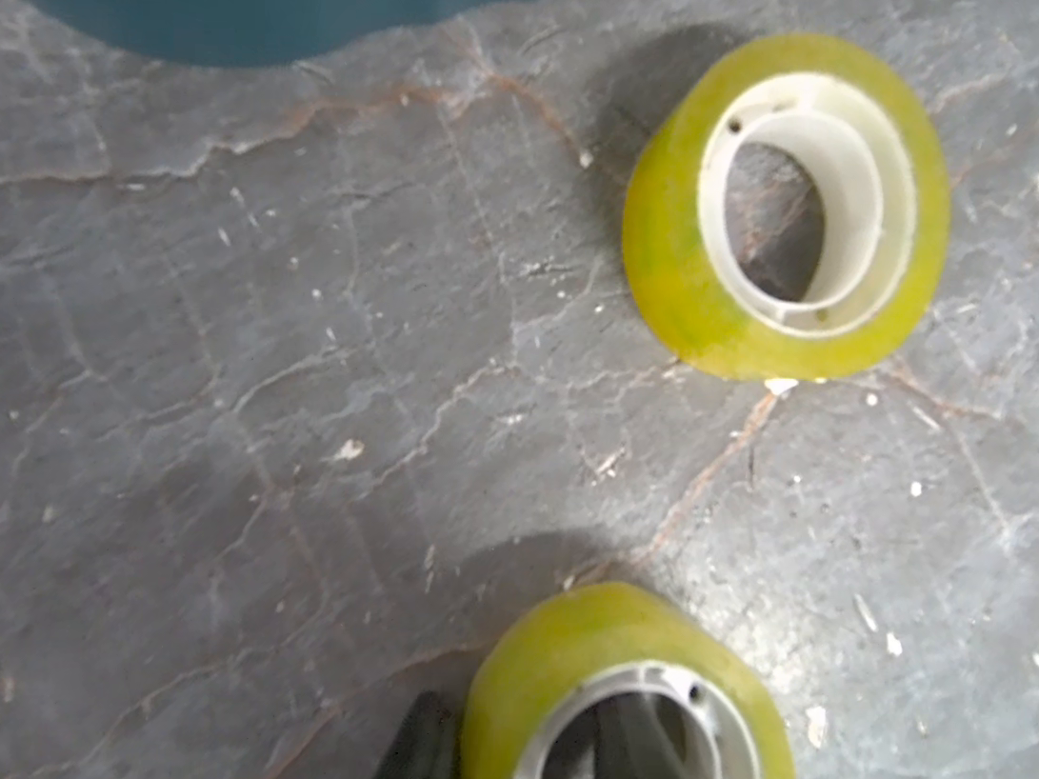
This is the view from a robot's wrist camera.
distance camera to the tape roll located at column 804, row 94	9 cm
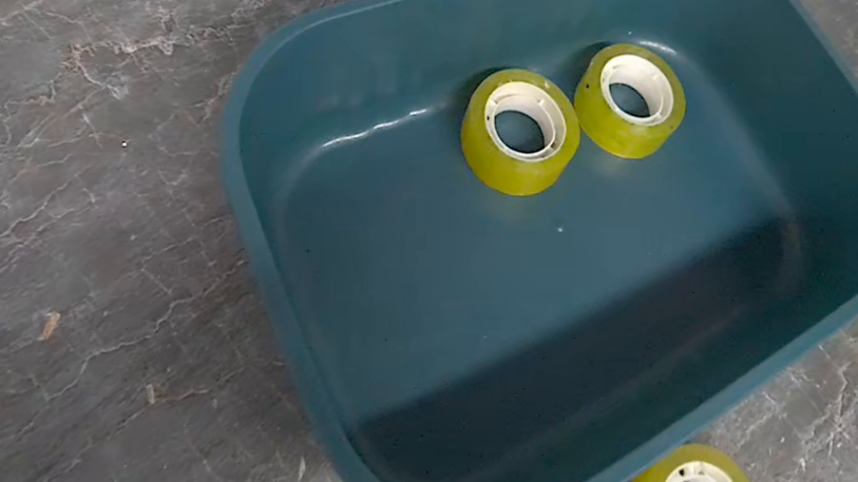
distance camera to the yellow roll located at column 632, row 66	33 cm
